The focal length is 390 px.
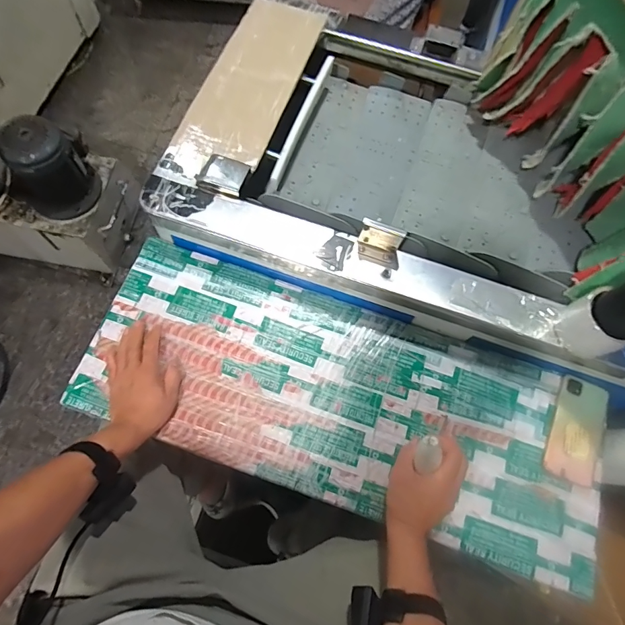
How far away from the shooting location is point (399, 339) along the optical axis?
682 mm

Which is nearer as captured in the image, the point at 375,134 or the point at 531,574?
the point at 531,574

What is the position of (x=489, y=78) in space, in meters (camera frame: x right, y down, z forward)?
(0.329, -0.435, 0.771)

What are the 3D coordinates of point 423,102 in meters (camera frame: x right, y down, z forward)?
(0.231, -0.438, 0.858)

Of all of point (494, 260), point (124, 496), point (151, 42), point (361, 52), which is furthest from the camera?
point (151, 42)

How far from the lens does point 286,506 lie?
3.895ft

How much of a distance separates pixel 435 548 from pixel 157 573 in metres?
0.994

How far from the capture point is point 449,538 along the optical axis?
1.889ft

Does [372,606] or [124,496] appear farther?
[124,496]

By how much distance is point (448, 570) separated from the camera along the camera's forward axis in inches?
46.20

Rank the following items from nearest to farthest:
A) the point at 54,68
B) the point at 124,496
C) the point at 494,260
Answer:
the point at 124,496, the point at 494,260, the point at 54,68

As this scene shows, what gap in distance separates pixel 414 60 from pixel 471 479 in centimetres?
81.0

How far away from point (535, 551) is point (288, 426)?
40.2 cm

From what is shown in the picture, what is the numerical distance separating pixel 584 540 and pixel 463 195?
0.592m

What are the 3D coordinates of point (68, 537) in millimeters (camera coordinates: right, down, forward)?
(-312, 289, 480)

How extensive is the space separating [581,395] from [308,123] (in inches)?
27.53

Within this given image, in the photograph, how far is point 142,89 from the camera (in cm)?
196.4

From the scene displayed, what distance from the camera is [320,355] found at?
2.168 ft

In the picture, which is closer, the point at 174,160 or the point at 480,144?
the point at 174,160

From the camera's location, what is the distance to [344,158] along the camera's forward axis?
2.594 ft

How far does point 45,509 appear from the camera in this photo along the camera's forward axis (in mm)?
400

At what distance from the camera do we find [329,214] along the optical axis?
0.692 metres

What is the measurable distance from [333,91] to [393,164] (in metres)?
0.218
